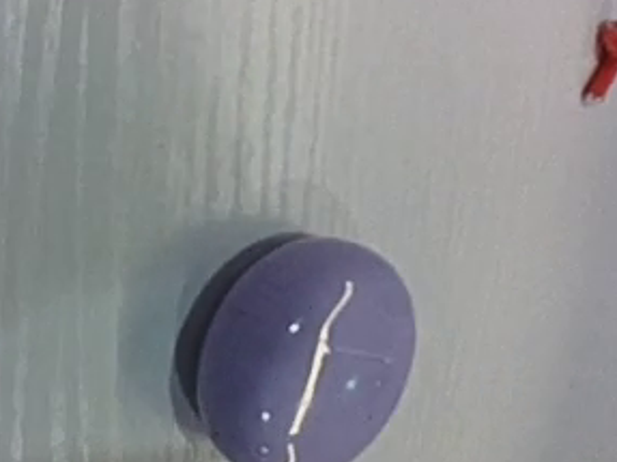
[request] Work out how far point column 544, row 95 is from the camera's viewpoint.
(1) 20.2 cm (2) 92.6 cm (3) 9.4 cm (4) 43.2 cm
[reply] 1
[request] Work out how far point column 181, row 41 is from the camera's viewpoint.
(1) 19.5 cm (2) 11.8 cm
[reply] 2
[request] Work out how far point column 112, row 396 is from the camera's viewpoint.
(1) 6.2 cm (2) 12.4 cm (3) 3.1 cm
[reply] 2
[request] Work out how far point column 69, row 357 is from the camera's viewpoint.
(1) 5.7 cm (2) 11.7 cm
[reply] 2
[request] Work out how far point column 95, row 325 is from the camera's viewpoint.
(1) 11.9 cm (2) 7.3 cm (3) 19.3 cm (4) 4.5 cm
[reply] 1
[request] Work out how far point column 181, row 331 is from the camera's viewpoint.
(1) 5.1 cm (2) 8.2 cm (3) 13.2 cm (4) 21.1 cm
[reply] 3
